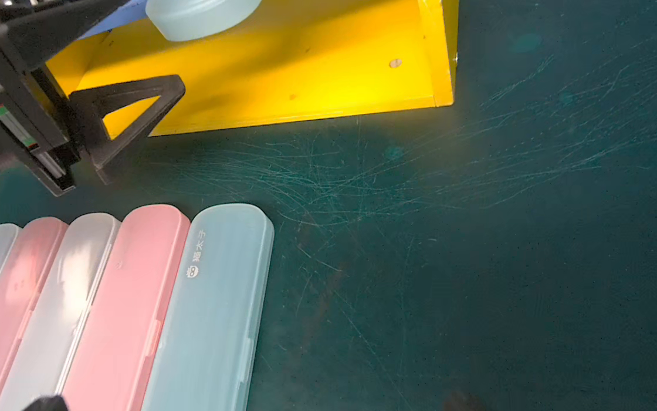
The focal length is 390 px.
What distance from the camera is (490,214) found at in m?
0.275

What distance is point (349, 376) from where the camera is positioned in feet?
0.829

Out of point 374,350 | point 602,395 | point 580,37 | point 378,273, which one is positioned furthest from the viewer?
point 580,37

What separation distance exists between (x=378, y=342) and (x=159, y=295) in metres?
0.174

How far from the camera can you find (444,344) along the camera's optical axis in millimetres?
247

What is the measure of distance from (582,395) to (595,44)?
0.696 feet

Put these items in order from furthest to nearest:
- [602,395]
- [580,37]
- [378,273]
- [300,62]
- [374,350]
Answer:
[300,62], [580,37], [378,273], [374,350], [602,395]

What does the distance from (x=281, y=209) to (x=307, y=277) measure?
0.061 metres

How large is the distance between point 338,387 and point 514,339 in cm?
10.0

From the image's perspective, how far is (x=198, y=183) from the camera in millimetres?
366

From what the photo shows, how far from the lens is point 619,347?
22.8 cm

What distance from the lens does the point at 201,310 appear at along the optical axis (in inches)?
11.16

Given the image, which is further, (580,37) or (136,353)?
(580,37)

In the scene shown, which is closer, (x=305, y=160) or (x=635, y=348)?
(x=635, y=348)

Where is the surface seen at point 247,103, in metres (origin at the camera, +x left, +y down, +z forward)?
(0.081, -0.095, 0.381)

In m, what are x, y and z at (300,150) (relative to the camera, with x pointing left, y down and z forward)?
(0.027, -0.045, 0.345)

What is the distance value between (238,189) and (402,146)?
141 mm

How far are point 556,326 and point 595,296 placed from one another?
0.080 ft

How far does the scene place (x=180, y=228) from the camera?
33.2cm

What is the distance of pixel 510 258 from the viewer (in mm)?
259

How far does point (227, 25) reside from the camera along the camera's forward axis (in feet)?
0.694

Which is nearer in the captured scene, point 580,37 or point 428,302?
point 428,302

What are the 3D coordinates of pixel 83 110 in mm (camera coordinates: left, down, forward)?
(165, -60, 237)
